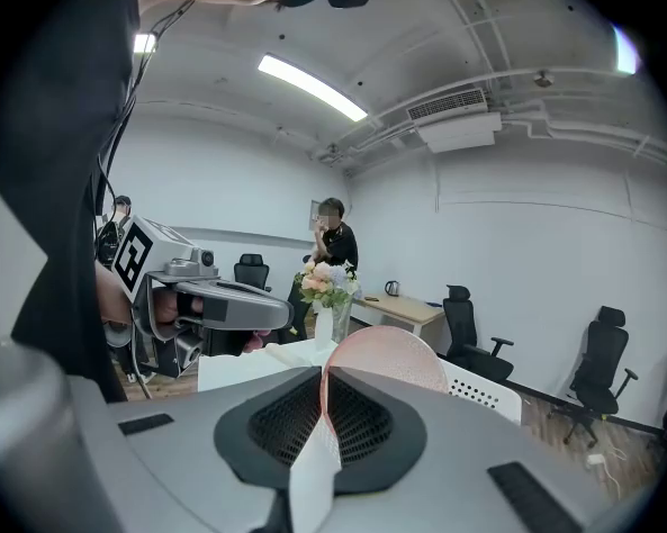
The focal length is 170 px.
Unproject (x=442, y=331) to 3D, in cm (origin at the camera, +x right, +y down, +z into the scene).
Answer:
(152.1, 86.5, 202.6)

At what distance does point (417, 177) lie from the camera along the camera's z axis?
8.052ft

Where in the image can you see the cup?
(387,357)

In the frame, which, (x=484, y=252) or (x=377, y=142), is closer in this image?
(x=484, y=252)

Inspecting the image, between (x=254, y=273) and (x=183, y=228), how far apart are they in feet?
3.940

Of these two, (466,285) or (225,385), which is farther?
(466,285)

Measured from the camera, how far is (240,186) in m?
2.229

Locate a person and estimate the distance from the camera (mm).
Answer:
(332, 244), 1594 mm

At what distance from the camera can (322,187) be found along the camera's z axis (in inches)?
123.24

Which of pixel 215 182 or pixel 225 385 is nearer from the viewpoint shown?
pixel 225 385

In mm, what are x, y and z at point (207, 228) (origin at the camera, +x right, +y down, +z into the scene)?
(-1735, -557, 2012)

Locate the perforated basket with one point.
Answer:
(490, 396)

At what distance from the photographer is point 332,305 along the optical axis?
26.32 inches

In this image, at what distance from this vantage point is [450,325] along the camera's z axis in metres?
1.425

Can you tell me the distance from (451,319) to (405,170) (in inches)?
96.66

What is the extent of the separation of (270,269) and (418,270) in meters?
2.362

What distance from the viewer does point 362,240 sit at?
3276 millimetres

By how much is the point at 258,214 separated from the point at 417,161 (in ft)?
8.843

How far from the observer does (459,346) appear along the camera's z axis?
51.76 inches

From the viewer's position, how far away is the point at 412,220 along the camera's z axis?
254.2 centimetres
